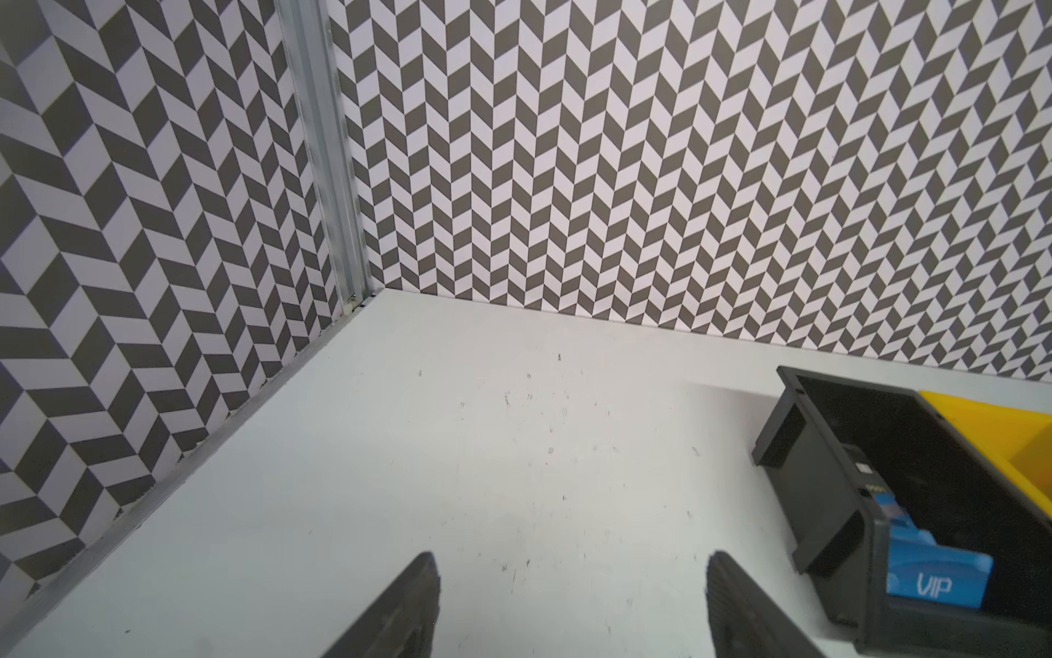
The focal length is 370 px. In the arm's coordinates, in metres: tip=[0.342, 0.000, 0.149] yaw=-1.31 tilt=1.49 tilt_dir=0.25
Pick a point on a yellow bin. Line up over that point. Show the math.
Yellow bin: pixel (973, 417)
Spot straight below the gripper: below the image
Error right in the image ≈ 0.359 m
Error up in the image ≈ 0.181 m
Image right, in the arm's axes = (cos(yaw), sin(yaw)) = (cos(-1.31), sin(-1.31)) = (0.258, -0.966)
Image up, in the arm's axes = (-sin(yaw), cos(yaw)) = (0.966, 0.258)
Move = error right * image right + error up * image up = 0.359 * (0.258, -0.966) + 0.181 * (0.966, 0.258) = (0.267, -0.300) m
Target = tip + move = (0.342, 0.000) + (0.267, -0.300) = (0.609, -0.300) m
Length of the move = sqrt(0.267^2 + (-0.300)^2) = 0.402 m
Already lined up (within 0.02 m)? 0.402 >= 0.02, so no
